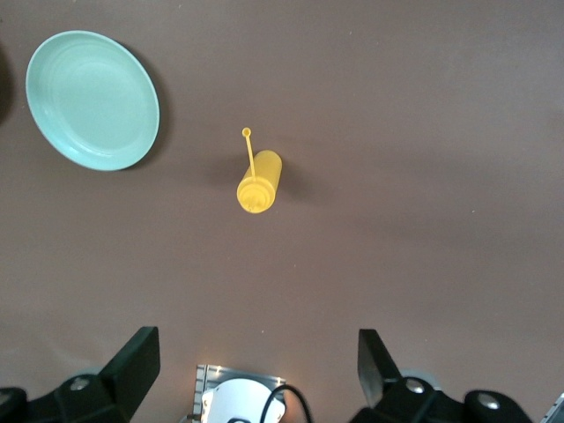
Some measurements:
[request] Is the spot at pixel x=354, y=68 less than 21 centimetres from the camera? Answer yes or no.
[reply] no
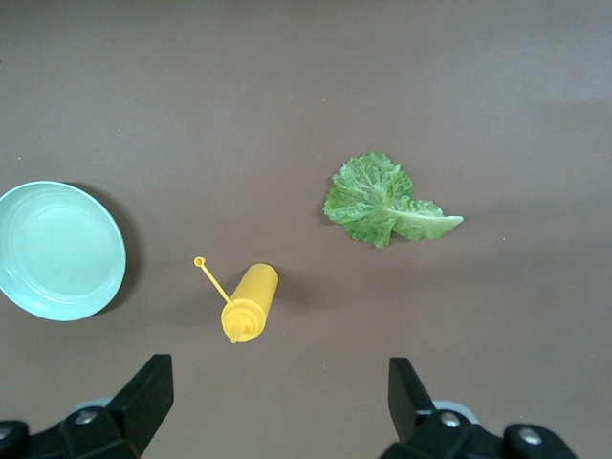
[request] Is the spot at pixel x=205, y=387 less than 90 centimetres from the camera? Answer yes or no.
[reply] yes
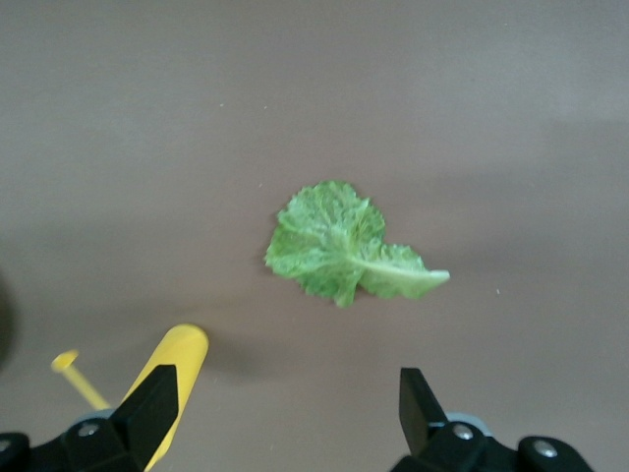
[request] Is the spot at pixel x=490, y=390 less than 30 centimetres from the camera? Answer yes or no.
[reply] no
